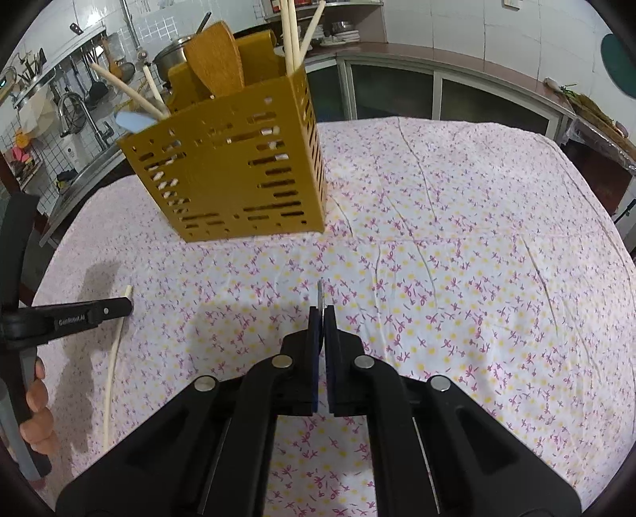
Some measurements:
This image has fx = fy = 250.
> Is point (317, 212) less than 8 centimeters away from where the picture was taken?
No.
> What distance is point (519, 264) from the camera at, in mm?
About 150 millimeters.
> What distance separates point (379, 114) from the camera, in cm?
About 110.9 centimeters.
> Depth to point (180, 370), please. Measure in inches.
About 5.9 inches.
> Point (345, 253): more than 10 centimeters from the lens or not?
Yes.
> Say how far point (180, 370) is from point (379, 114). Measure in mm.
About 1328 millimeters.
